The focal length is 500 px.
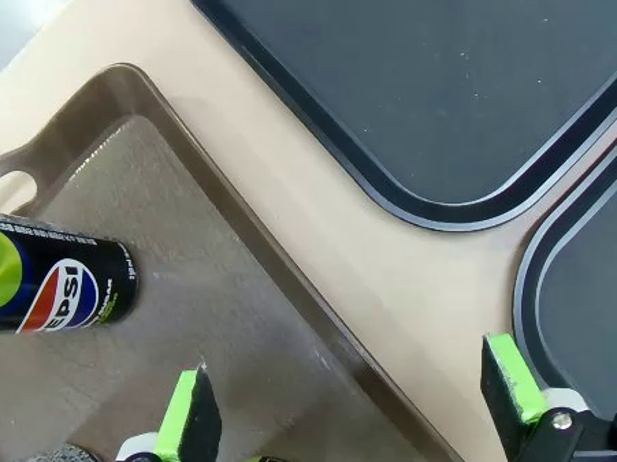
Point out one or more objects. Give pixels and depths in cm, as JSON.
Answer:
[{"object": "Pepsi can", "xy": [45, 287], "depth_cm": 18.3}]

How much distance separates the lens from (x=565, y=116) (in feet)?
0.746

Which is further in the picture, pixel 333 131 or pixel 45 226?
pixel 333 131

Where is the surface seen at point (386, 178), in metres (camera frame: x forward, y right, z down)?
(0.242, 0.038, -0.026)

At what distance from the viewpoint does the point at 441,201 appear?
0.774 ft

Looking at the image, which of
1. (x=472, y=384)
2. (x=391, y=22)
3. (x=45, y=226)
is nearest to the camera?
(x=45, y=226)

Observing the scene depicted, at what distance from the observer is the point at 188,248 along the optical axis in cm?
25.9

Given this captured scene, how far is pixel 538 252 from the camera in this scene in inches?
8.79

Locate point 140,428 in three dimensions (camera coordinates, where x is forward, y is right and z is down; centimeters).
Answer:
(25.5, -9.5, 11.3)

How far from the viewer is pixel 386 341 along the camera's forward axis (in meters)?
0.238

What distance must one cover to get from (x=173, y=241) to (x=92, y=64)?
0.131 m

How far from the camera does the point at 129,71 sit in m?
0.256

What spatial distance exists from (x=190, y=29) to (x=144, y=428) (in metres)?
0.233

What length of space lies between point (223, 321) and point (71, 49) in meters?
0.206

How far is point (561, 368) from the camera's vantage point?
0.218 m

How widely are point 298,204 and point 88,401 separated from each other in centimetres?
17.1

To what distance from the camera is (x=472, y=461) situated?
0.734 ft

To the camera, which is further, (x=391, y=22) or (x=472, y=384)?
(x=391, y=22)
